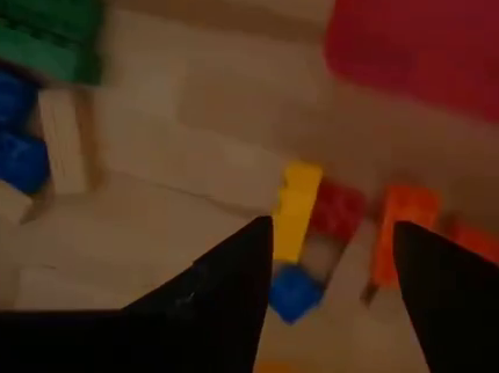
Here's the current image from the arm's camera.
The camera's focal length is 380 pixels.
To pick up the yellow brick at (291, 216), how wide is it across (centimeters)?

2.3

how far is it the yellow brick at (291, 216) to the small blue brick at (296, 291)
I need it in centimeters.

5.7

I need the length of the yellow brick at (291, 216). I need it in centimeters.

6.6

